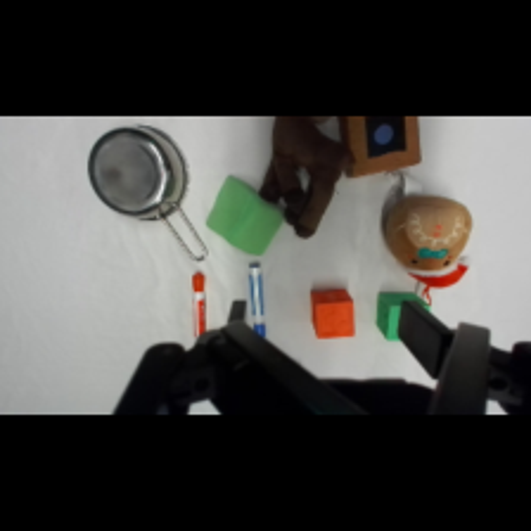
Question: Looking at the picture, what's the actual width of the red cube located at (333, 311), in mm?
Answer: Approx. 59 mm.

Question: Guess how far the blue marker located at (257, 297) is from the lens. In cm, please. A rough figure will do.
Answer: Approx. 45 cm.

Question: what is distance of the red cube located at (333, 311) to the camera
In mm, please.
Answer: Approx. 423 mm.

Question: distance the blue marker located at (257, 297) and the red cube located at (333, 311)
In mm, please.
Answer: Approx. 118 mm.

